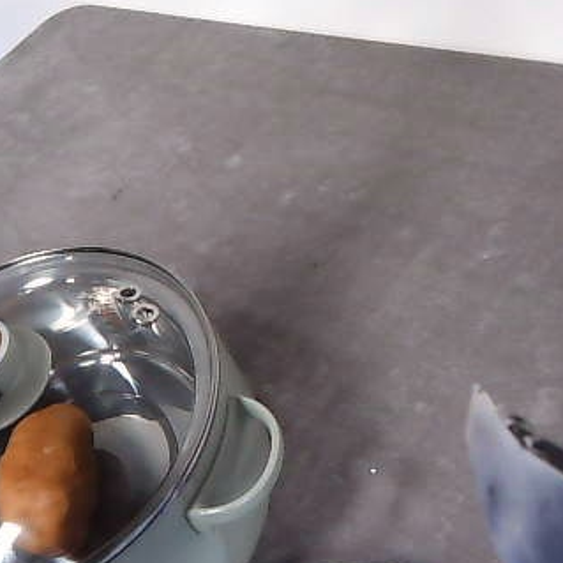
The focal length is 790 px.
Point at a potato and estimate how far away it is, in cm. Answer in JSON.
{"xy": [48, 463], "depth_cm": 46.2}
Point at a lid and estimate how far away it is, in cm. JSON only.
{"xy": [135, 352], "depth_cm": 52.6}
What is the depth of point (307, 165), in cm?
72.4
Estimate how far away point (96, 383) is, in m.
0.560
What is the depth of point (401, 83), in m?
0.759
